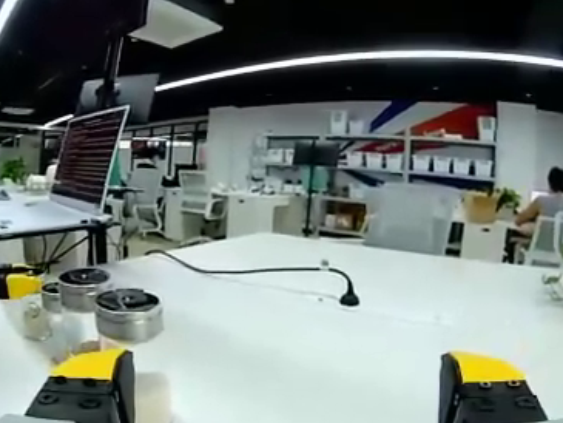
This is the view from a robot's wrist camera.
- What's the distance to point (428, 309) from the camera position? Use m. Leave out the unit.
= 0.55
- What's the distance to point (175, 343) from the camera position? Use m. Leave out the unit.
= 0.39
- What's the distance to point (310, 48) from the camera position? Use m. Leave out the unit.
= 3.83
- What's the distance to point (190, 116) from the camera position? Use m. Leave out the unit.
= 6.21
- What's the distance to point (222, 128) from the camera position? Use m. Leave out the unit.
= 5.69
